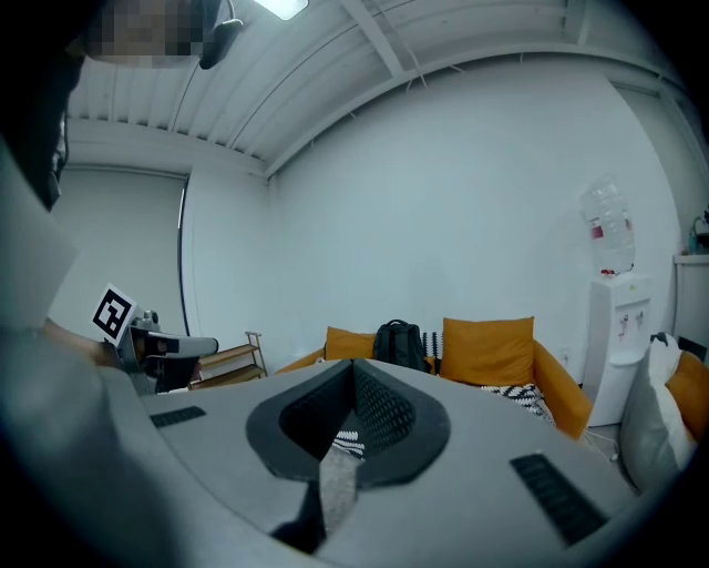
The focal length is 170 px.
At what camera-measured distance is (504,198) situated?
699mm

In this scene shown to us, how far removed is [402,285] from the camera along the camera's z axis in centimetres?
106.5

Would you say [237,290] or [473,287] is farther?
[237,290]

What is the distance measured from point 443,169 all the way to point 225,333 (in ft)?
6.767

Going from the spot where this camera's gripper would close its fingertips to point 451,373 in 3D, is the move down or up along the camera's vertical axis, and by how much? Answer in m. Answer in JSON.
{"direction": "down", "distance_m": 0.438}

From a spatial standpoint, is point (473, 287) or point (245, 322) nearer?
point (473, 287)

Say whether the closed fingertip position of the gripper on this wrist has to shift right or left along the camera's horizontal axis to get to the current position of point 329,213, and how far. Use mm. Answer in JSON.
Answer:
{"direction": "left", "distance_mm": 219}

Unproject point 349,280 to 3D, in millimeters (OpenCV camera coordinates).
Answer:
(-53, -7, 1269)

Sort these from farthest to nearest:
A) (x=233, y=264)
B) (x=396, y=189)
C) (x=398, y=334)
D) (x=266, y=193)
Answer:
(x=266, y=193), (x=233, y=264), (x=396, y=189), (x=398, y=334)

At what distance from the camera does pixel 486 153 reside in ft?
2.320

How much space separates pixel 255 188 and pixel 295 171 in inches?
20.04

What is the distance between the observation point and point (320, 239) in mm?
1398

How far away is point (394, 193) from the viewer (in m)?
1.052

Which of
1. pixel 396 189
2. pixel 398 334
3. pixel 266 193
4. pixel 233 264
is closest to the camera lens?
pixel 398 334

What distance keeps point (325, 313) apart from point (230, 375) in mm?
987

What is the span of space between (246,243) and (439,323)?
1.806m

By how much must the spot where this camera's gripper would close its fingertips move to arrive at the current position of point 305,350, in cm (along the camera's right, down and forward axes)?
(-51.2, 64.6, 148.1)

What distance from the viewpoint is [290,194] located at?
1.595 m

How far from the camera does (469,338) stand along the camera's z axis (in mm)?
750

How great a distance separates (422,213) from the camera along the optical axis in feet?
3.184

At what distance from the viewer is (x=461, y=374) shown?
708 mm

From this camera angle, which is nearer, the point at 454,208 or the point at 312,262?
the point at 454,208

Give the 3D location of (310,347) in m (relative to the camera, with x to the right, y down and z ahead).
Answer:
(-0.448, 0.654, 1.546)

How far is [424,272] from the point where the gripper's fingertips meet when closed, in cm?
98.5

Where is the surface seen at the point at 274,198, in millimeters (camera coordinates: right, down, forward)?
(-950, -958, 1708)

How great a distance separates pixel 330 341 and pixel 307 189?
1.391m

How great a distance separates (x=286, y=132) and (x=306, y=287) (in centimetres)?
161.5
